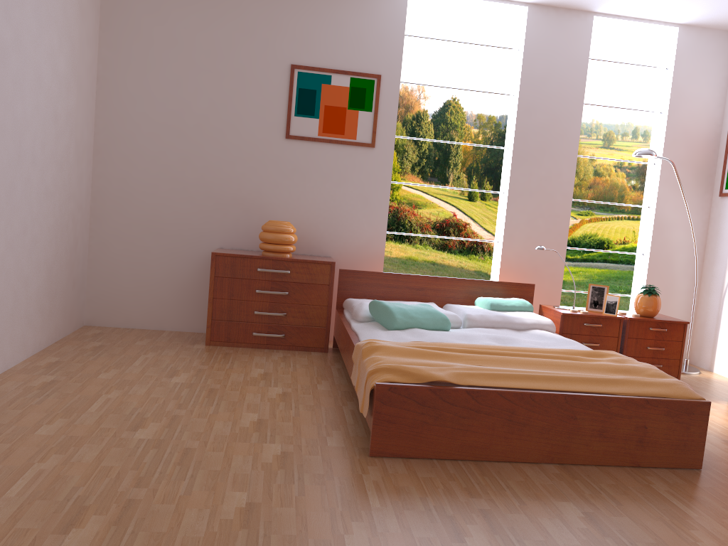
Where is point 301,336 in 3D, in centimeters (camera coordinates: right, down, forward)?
(-42, 43, 424)

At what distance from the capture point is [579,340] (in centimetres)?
418

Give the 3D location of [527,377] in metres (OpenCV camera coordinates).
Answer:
(0.69, 0.44, 2.66)

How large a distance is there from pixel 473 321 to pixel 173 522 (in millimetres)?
2442

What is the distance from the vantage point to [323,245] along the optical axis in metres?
4.60

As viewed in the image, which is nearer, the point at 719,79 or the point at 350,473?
the point at 350,473

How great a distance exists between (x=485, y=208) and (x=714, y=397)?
3323mm

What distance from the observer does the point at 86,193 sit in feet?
14.0

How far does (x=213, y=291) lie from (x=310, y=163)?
1.16m

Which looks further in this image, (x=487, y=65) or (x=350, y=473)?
(x=487, y=65)

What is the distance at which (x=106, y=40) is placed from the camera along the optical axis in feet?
14.1

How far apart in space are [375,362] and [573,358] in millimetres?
1025

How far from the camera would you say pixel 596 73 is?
662cm

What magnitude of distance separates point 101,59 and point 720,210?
4.66 meters

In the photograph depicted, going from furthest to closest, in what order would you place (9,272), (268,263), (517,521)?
(268,263) → (9,272) → (517,521)

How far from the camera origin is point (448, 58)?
666 centimetres

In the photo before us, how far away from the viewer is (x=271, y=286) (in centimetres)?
418

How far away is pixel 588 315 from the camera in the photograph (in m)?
4.15

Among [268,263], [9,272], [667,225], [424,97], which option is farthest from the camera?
[424,97]

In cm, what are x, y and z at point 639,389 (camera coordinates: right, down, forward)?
(117, 49, 268)

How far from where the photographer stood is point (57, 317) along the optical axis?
3.90 m

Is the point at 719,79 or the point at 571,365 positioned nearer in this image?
the point at 571,365

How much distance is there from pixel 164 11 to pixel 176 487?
3.43 metres
